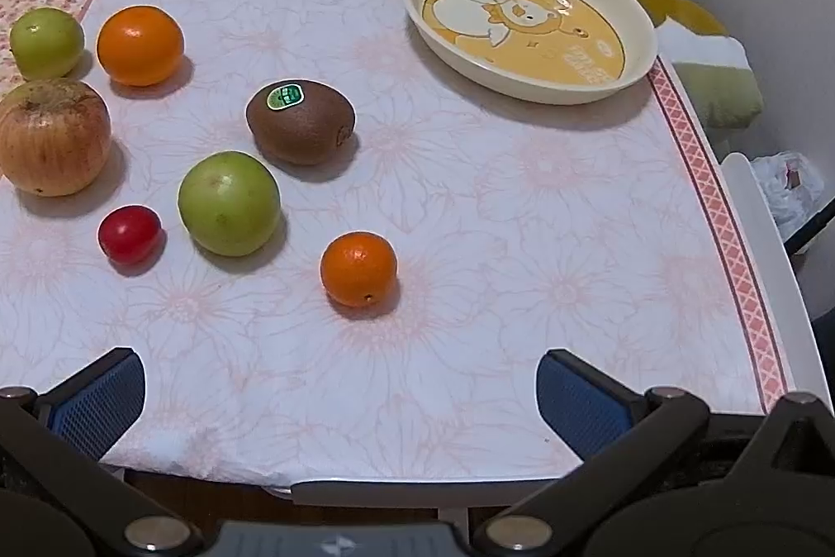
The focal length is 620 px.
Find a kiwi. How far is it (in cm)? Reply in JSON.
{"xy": [300, 122], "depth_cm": 33.7}
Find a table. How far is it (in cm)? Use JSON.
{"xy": [377, 490], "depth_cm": 24.8}
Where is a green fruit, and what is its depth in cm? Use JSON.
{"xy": [230, 202], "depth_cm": 29.5}
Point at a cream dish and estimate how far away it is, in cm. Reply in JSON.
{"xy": [533, 89], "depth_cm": 37.0}
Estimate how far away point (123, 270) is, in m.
0.316
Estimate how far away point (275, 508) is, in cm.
25.9
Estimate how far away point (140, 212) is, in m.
0.313
